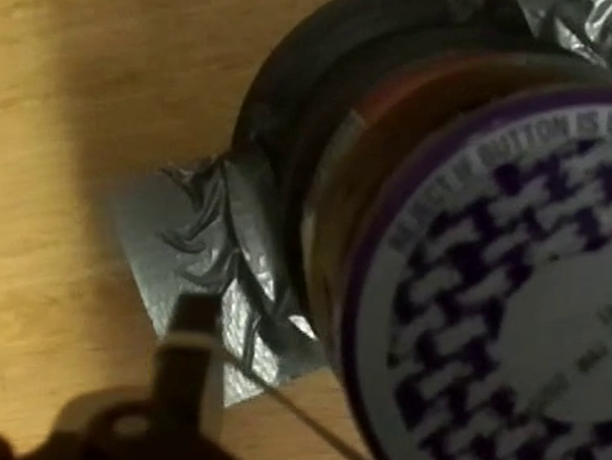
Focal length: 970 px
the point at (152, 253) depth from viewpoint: 0.26 meters
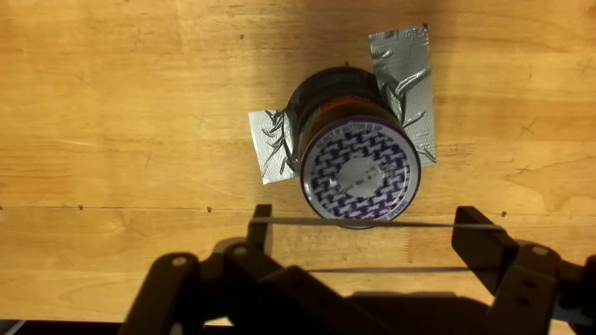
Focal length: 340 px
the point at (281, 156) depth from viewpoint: 0.32 meters
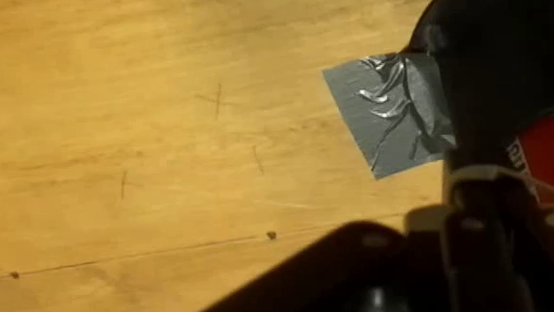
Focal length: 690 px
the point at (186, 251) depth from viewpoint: 0.36 meters
